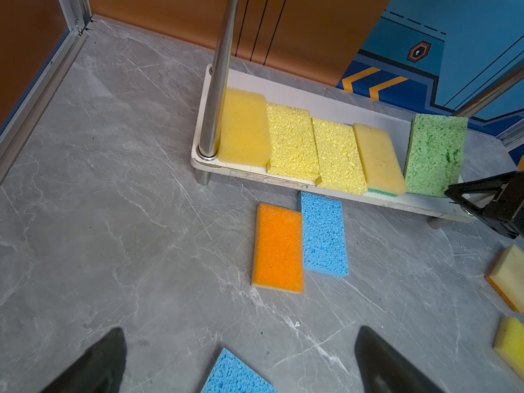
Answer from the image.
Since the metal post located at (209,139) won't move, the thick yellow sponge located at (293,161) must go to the left in the image to meet it.
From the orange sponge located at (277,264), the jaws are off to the left as seen in the photo.
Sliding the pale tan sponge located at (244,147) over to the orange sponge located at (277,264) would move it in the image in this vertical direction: down.
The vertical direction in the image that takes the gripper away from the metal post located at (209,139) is down.
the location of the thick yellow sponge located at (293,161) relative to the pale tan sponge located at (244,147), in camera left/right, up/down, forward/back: 7.0 cm to the right, 1.2 cm down and 2.4 cm forward
